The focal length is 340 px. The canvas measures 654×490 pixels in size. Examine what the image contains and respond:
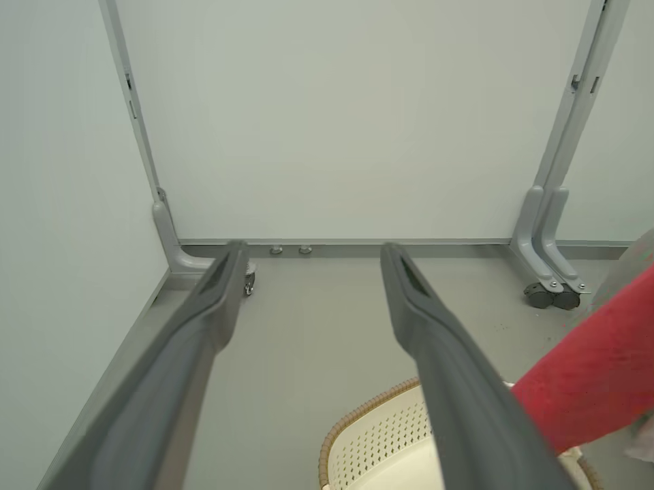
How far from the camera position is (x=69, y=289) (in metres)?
0.462

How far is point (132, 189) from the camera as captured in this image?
2.046ft

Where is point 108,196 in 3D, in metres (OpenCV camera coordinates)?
(-0.380, -0.085, 0.550)

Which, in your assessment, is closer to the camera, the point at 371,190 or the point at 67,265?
the point at 67,265

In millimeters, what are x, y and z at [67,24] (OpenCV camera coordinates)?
(-375, -319, 432)

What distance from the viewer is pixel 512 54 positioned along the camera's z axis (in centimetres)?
69.6

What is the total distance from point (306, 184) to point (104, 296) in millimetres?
498

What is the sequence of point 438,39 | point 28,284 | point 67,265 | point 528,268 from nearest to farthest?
point 28,284 < point 67,265 < point 438,39 < point 528,268

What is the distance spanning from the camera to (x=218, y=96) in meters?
0.702

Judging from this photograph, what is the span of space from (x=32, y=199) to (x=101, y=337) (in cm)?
26.4

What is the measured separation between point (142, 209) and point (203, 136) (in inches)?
8.70

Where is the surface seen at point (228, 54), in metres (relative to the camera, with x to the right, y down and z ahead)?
(-0.202, -0.395, 0.659)

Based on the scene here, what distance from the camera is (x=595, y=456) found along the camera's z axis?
0.554 meters

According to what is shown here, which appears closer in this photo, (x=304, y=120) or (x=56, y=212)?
(x=56, y=212)

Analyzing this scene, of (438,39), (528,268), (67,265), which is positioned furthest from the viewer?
(528,268)

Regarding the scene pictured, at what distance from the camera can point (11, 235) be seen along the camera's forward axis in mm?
363

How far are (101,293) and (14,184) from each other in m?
0.231

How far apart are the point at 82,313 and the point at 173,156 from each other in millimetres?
424

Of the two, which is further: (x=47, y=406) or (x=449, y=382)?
(x=47, y=406)

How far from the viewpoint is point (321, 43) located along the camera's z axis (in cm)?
66.1

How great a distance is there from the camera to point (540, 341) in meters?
0.751

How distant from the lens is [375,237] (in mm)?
923

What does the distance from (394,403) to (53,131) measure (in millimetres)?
609
